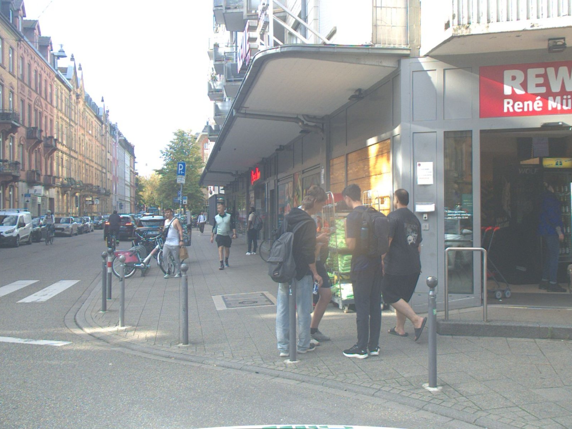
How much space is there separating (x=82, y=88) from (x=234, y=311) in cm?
7361

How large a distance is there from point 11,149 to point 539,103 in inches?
1687

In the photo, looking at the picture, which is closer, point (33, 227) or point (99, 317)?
point (99, 317)

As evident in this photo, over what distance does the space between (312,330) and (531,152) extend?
8.54 meters

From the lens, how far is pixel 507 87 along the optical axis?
7.88 m

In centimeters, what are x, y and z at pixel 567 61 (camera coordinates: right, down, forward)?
(372, -193, 768)

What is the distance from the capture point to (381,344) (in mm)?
6157

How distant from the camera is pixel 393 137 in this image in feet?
28.3

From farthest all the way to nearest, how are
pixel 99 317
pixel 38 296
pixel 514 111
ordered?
1. pixel 38 296
2. pixel 99 317
3. pixel 514 111

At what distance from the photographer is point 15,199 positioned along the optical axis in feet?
150

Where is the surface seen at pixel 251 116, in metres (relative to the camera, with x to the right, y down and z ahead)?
(-0.73, -1.97, 12.11)

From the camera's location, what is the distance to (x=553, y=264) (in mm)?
9257

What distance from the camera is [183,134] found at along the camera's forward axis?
7843 cm

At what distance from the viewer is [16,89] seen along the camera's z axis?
1717 inches

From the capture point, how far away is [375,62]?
8.20 meters

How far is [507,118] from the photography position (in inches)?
309

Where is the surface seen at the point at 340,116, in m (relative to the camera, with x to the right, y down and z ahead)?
(1.12, -1.93, 11.93)

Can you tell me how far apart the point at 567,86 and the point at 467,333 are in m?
3.45

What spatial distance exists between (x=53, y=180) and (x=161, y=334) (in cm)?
5231

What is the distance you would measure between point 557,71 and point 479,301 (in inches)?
122

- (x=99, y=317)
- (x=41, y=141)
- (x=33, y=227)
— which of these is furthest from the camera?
(x=41, y=141)

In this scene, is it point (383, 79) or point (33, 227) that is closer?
point (383, 79)

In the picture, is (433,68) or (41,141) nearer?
(433,68)
